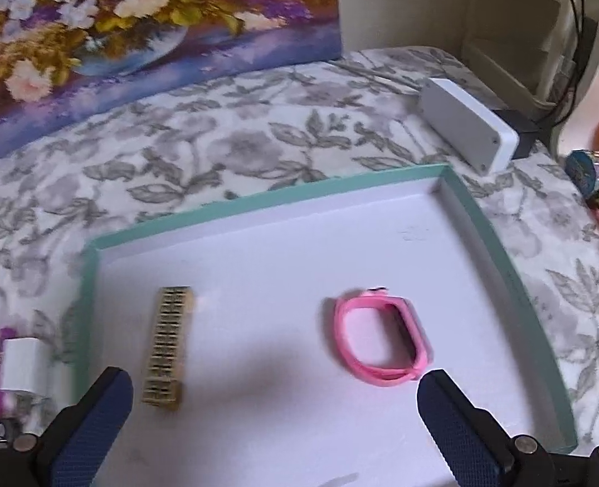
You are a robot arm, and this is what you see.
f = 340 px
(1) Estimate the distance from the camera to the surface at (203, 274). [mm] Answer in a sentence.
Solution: The camera is separated from the surface at (203, 274) by 239 mm.
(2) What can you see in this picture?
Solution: A white tray with a teal rim holds a pink wristband and a tan, dark-marked stick on a floral cloth, with gripper fingers in the foreground.
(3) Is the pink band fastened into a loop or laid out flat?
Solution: Fastened into a loop
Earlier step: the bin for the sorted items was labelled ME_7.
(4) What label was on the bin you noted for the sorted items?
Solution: ME_7
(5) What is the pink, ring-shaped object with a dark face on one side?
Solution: A wristband or smart band
